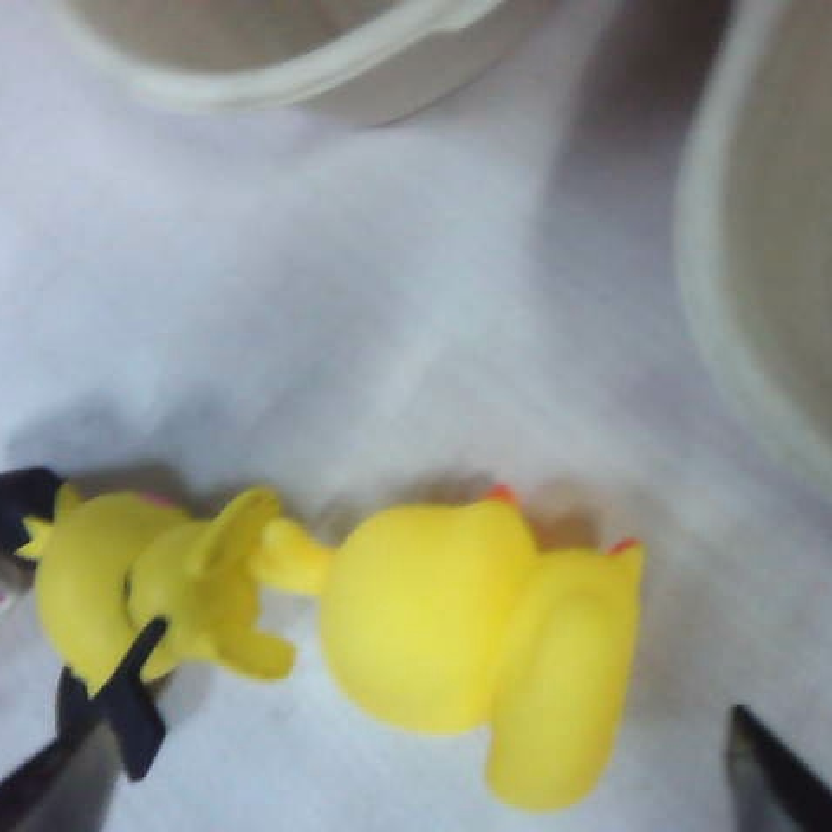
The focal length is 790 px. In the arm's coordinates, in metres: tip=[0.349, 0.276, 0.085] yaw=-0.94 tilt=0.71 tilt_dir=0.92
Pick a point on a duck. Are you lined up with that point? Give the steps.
Duck: pixel (470, 652)
Spot straight below the gripper: (468, 686)
Gap right in the image ≈ 0.000 m
Gap up in the image ≈ 0.005 m
Image right, in the arm's axes = (cos(yaw), sin(yaw)) = (cos(-0.94), sin(-0.94)) = (0.590, -0.808)
Image up, in the arm's axes = (-sin(yaw), cos(yaw)) = (0.808, 0.590)
Move = gap right · image right + gap up · image up = 0.000 · (0.590, -0.808) + 0.005 · (0.808, 0.590) = (0.004, 0.003) m
Goal = tip + move = (0.349, 0.276) + (0.004, 0.003) = (0.353, 0.279) m
Length of the move = √(0.004² + 0.003²) = 0.005 m
Lined up (within 0.02 m)? 0.005 < 0.02, so yes
